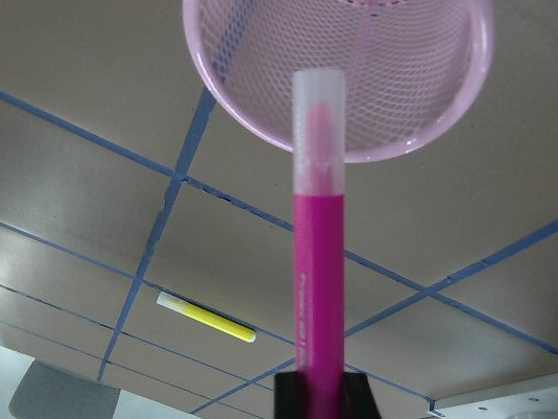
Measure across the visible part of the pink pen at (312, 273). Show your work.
True size ≈ 1.5 cm
Opposite edges: (294, 273), (342, 273)
Apparent size = 342 - 294 = 48 px
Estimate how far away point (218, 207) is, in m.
0.398
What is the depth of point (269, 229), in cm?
40.7
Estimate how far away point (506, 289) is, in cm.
39.3
